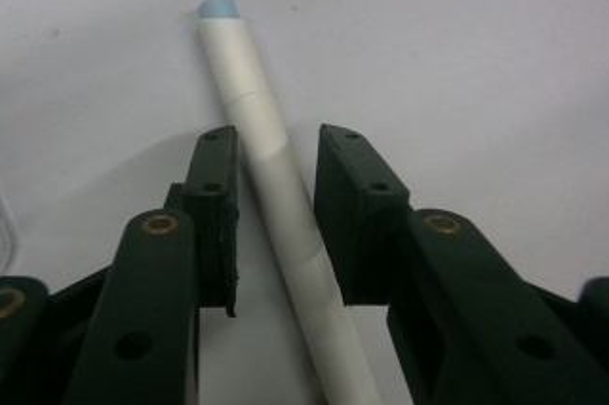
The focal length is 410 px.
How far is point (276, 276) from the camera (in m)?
0.108
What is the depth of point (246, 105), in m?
0.102
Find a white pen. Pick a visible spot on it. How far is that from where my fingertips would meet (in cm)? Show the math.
Where the fingertips would meet: at (285, 204), depth ≈ 11.2 cm
White pen: at (248, 101), depth ≈ 10.2 cm
Forward = object depth - fingertip depth = 10.2 - 11.2 = -1.0 cm
Right of the fingertips ≈ -1.0 cm
Down from the fingertips ≈ -2.6 cm
Total distance = √(forward² + right² + down²) = √((-1.0)² + (-1.0)² + (-2.6)²) = 3.0 cm
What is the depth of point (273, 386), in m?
0.104
